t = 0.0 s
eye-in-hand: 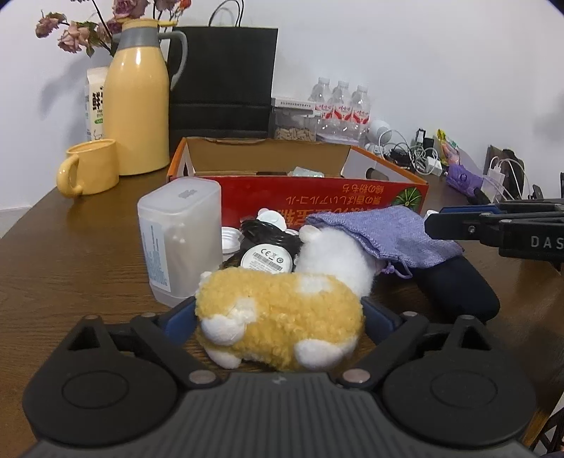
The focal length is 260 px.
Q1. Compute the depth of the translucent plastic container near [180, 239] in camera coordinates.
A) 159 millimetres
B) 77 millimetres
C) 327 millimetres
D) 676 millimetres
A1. A

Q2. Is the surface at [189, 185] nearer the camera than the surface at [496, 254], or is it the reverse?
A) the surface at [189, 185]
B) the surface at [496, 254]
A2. A

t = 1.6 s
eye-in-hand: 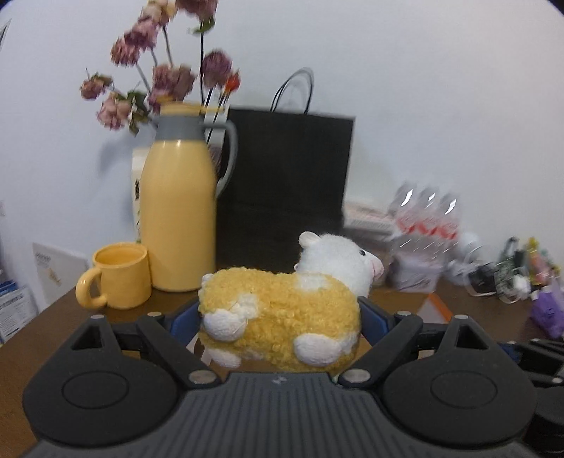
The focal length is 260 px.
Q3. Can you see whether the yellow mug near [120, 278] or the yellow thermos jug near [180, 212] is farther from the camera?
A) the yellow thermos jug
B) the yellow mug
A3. A

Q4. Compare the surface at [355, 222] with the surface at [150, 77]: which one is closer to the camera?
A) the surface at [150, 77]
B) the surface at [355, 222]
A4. B

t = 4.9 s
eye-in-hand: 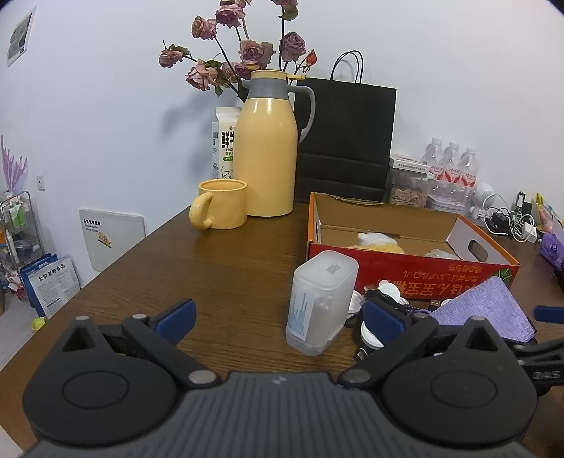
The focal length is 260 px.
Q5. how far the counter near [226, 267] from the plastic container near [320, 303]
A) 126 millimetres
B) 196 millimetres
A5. B

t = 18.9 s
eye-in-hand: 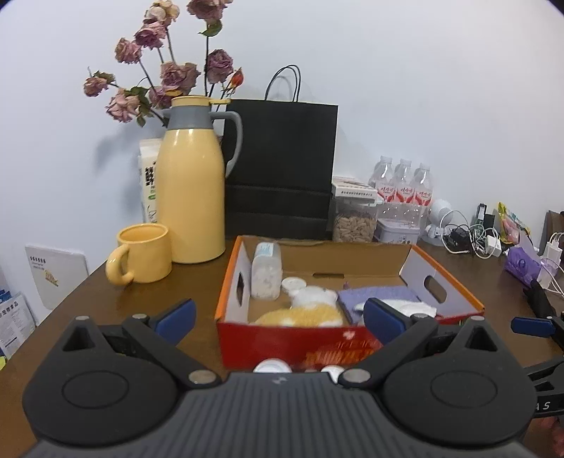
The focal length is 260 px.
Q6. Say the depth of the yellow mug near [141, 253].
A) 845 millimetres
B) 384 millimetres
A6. B

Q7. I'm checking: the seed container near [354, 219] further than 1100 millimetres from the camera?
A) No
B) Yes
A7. A

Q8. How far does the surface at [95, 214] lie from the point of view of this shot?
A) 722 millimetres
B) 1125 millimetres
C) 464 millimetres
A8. A

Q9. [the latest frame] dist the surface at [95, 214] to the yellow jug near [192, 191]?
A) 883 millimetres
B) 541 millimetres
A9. B

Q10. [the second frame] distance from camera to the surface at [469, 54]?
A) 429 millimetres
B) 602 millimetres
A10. A

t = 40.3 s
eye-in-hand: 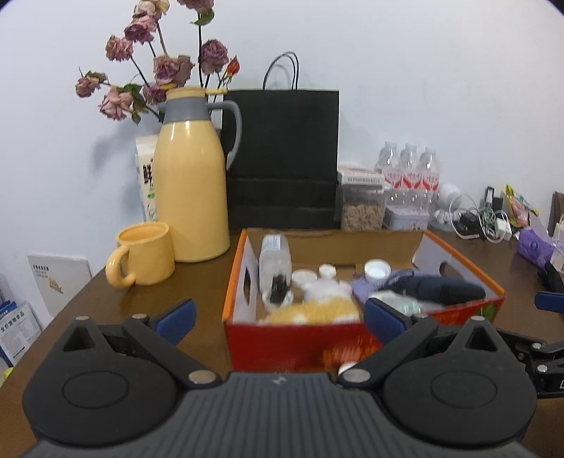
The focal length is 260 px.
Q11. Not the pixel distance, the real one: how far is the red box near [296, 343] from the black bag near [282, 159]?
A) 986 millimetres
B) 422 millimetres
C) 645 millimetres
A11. B

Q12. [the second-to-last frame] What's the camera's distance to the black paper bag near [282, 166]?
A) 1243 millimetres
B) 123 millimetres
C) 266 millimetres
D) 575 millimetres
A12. D

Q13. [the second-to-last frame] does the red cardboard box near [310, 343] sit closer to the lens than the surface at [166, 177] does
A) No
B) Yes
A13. B

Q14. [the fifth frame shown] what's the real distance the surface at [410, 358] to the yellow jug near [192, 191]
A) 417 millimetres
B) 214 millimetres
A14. A

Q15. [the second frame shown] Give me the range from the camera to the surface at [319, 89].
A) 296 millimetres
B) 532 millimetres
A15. B

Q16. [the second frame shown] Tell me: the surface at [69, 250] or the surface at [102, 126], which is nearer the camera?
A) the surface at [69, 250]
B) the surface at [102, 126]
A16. B

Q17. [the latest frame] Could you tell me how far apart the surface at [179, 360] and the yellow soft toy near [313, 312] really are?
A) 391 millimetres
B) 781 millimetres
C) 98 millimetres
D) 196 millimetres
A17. D

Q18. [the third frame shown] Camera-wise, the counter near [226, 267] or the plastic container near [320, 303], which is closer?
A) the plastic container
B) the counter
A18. A

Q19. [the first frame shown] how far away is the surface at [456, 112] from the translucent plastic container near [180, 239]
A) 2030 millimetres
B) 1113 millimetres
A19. B

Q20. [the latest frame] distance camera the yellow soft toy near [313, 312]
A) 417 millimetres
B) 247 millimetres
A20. B

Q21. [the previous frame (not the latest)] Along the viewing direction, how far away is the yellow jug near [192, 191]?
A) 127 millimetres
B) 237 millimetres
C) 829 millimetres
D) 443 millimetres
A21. D

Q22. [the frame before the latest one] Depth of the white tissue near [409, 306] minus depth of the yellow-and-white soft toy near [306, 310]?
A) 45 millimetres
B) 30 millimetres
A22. A

